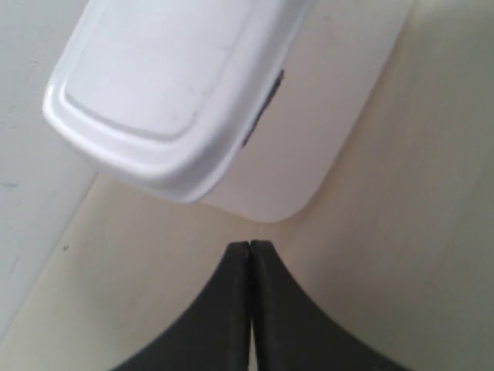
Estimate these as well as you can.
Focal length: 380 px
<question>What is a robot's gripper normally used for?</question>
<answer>It is used for grasping, holding and moving objects.</answer>
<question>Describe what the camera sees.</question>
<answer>A white object with rounded corners and a raised rim fills much of the upper part of the view, against a plain beige surface. A dark, tapering shape comes in from the bottom edge, probably part of the gripper. The picture is slightly blurry, and a paler area runs along the left side.</answer>
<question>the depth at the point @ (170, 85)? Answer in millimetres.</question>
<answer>126 mm.</answer>
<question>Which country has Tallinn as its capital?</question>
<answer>Tallinn is the capital of Estonia.</answer>
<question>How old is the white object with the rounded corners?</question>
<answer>Can't tell from the photo.</answer>
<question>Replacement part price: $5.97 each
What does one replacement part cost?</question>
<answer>One replacement part costs $5.97.</answer>
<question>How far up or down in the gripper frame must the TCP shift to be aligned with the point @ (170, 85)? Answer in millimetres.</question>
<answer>Up 53 mm.</answer>
